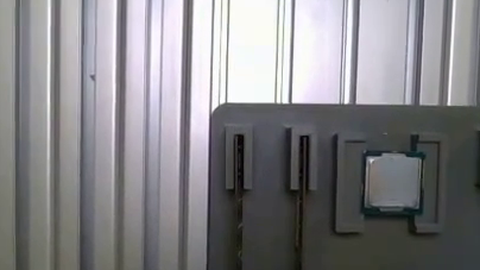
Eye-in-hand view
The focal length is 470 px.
| sensor-to-square silver processor at (x=392, y=173) distance | 26.8 centimeters |
| the square silver processor at (x=392, y=173) measured width | 3.2 centimeters |
